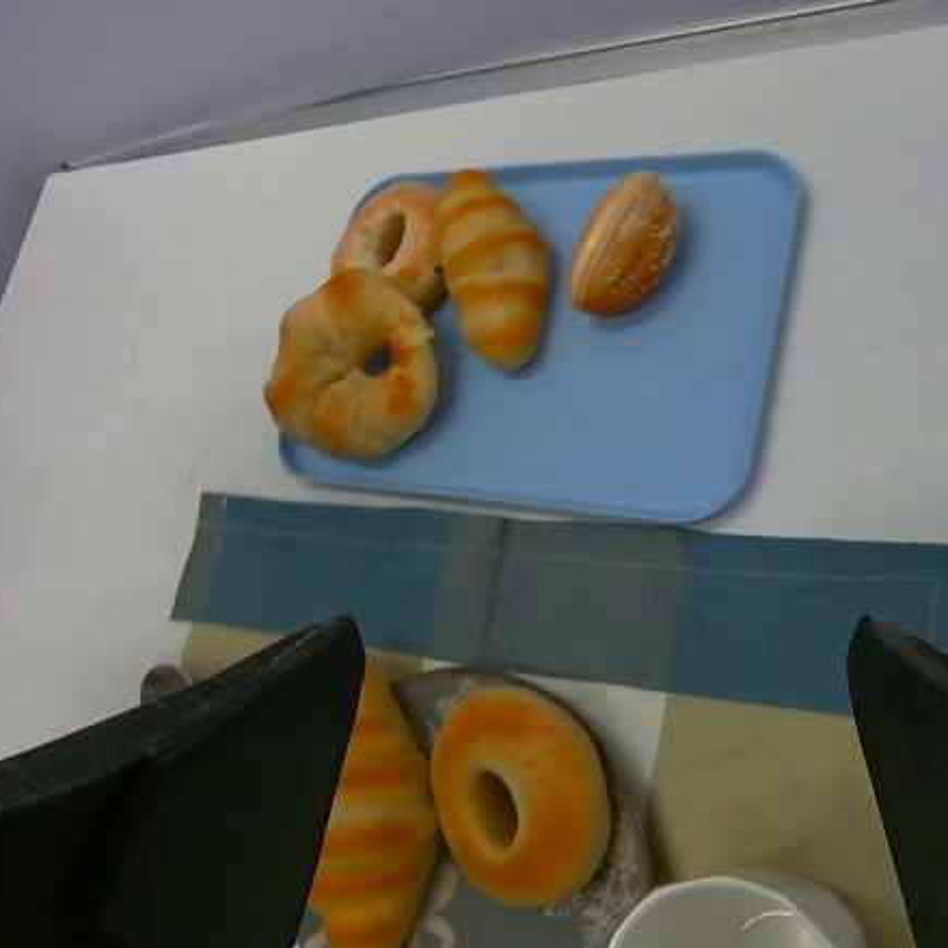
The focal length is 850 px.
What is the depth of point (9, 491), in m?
0.648
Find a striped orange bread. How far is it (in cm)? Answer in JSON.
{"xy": [493, 249], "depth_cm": 47.9}
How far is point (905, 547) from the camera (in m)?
0.386
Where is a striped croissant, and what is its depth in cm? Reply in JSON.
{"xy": [378, 851], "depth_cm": 38.3}
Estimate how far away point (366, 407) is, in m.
0.483
